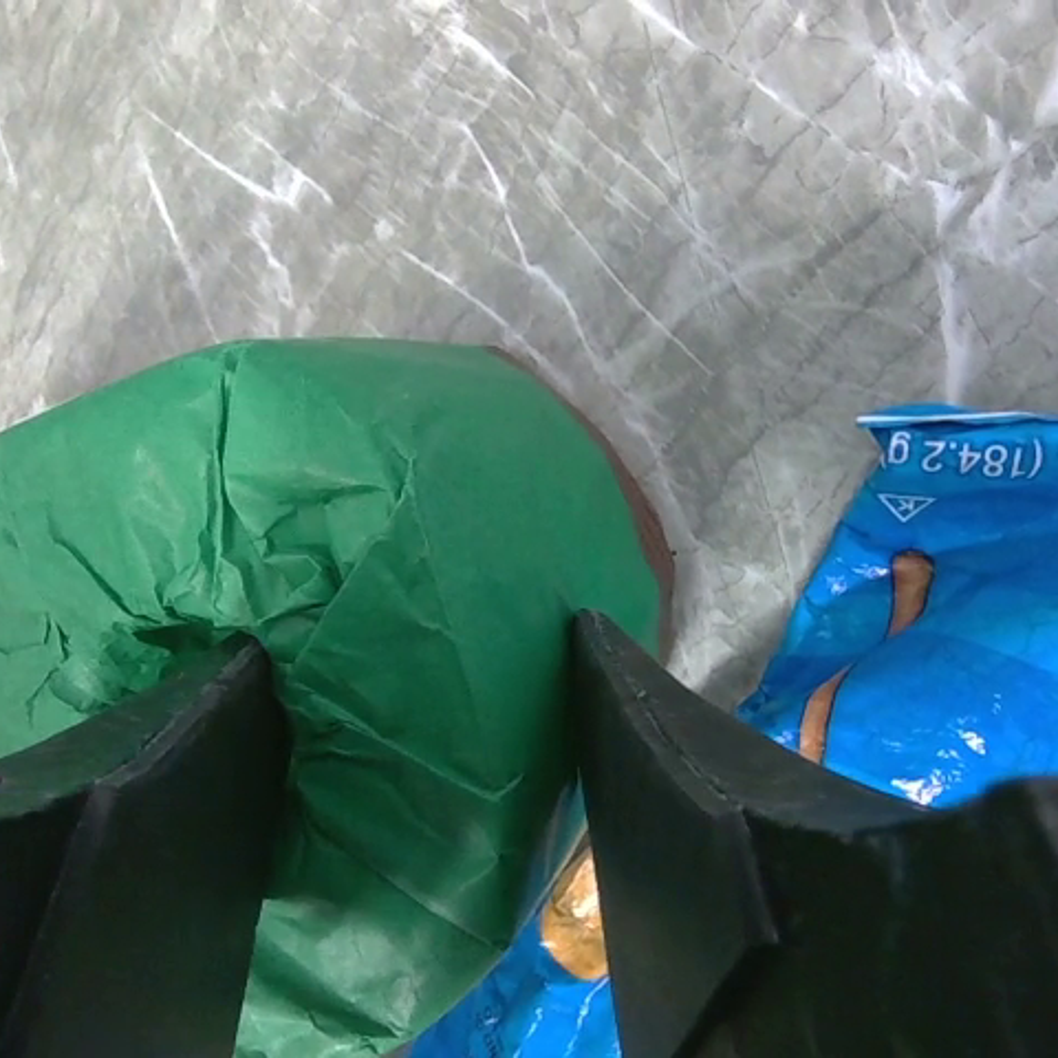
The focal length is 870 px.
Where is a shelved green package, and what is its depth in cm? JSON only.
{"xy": [395, 512], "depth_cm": 11.3}
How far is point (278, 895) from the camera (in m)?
0.124
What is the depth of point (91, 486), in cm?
12.4
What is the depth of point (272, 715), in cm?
12.8
